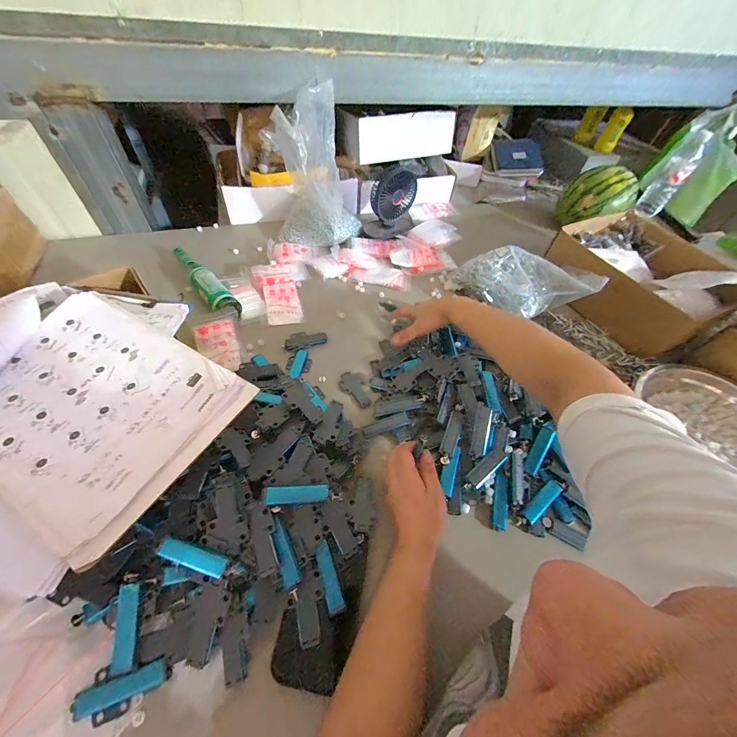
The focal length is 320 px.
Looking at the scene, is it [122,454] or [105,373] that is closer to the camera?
[122,454]

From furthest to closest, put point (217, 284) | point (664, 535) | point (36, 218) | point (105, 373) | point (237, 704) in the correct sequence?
point (36, 218) → point (217, 284) → point (105, 373) → point (237, 704) → point (664, 535)

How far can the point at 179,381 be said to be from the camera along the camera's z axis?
1.296ft

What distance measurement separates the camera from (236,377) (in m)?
0.398

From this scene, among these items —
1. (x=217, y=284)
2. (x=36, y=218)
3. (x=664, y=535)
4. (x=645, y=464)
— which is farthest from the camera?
(x=36, y=218)

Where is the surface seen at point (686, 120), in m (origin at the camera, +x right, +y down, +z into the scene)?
(0.993, -0.774, 0.990)

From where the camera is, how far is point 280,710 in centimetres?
31.4

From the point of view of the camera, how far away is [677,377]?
1.834 feet

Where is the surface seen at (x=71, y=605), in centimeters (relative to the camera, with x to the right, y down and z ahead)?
(-31.8, 25.4, 34.0)

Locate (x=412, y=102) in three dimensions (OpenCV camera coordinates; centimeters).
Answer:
(10.2, -61.7, 73.5)

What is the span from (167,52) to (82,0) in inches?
4.54

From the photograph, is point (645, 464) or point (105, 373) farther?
point (105, 373)

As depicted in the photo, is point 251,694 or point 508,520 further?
point 508,520

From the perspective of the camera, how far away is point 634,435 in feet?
0.904

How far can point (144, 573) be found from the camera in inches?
13.49

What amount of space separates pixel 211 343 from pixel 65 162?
0.514 meters

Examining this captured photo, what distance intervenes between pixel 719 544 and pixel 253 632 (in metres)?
0.402

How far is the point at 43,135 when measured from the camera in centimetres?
60.3

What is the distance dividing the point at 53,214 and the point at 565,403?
1.053 m

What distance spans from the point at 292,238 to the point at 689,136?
131.4 centimetres

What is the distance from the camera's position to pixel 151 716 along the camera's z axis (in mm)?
310

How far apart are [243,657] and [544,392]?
44.2 centimetres

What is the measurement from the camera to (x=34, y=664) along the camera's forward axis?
31.8 cm
